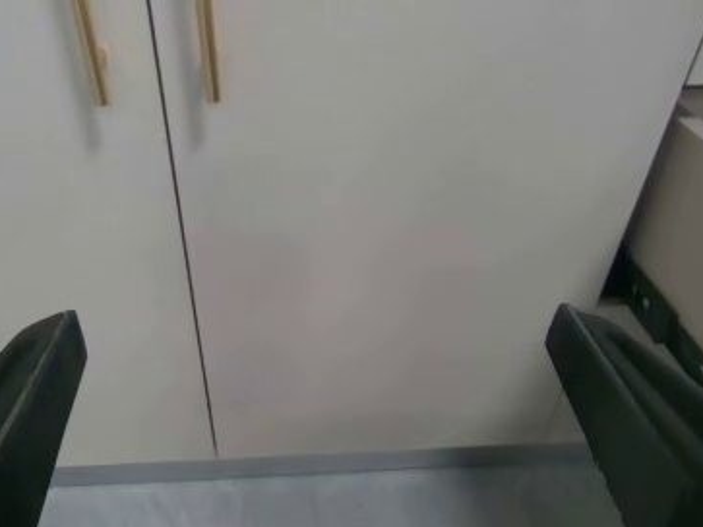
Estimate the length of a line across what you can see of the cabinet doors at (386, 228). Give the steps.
Real size ≈ 39.8 cm
Edges: (188, 228), (622, 228)
Size in the image = 622 - 188 = 434 px
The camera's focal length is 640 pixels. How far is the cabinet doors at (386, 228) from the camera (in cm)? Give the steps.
Distance = focal length × real size / size in the image = 640 × 39.8 / 434 = 58.7 cm
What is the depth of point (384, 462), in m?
0.865
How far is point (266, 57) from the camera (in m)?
0.460
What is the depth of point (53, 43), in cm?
44.0
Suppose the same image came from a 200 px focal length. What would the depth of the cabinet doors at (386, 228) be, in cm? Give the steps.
Distance = focal length × real size / size in the image = 200 × 39.8 / 434 = 18.3 cm
